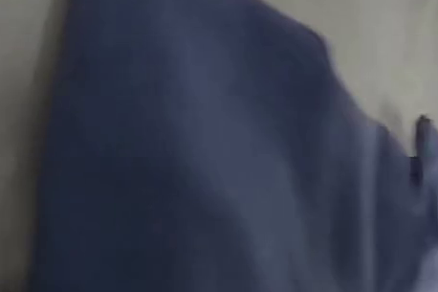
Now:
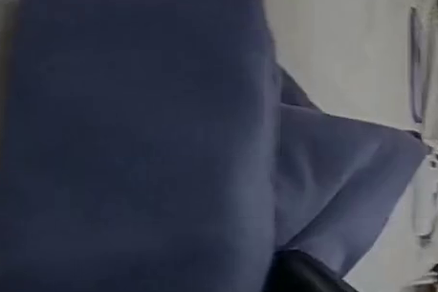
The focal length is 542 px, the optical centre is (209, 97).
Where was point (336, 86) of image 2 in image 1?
[367, 102]
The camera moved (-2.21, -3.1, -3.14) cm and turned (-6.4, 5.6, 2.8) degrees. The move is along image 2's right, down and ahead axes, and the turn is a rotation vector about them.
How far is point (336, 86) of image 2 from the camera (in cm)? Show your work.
In image 1: (367, 102)
Lens distortion: small
Without the rotation = (367, 102) rotated by (6.4, -5.6, -2.8) degrees = (310, 35)
Parallax in y = 35 - 86 = -51 px
Pixels from centre = 35 - 97 = -62 px
Depth = (focal length * move down - pixels from centre * move ahead) / parallax = (542 * (-3.1) - (-62) * (-3.14)) / (-51) = (-1680.2 - 194.68) / (-51) = -1874.88 / (-51) = 36.8 cm
